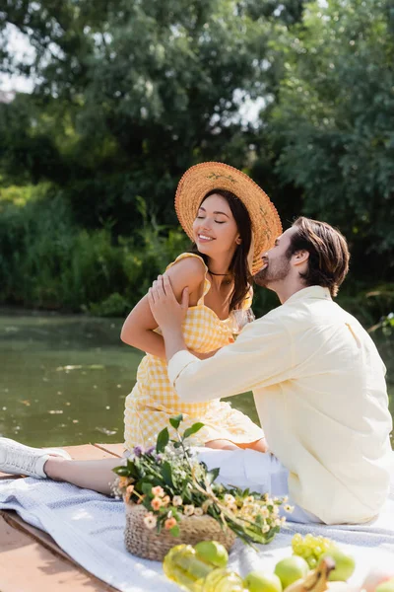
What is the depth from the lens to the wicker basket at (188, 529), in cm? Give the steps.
Edge pixels: (124, 529), (233, 545)
Real size across the view ~ 30.4 cm
Size in the image = sqrt((233 - 124)**2 + (545 - 529)**2) = 110 px
Focal length ~ 790 px
Distance from the camera = focal length * real size / size in the image = 790 * 30.4 / 110 = 218.3 cm
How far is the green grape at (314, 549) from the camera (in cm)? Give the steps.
Edge pixels: (294, 535), (321, 557)
Real size across the view ~ 9.4 cm
Size in the image = sqrt((321 - 294)**2 + (557 - 535)**2) = 35 px
Distance from the camera = focal length * real size / size in the image = 790 * 9.4 / 35 = 212.2 cm
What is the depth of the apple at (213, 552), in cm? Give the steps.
Edge pixels: (195, 554), (228, 554)
Real size across the view ~ 8.4 cm
Size in the image = 228 - 195 = 33 px
Distance from the camera = focal length * real size / size in the image = 790 * 8.4 / 33 = 201.1 cm
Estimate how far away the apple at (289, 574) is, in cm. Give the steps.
Edge pixels: (277, 577), (305, 560)
Real size across the view ~ 8.0 cm
Size in the image = sqrt((305 - 277)**2 + (577 - 560)**2) = 33 px
Distance from the camera = focal length * real size / size in the image = 790 * 8.0 / 33 = 191.5 cm
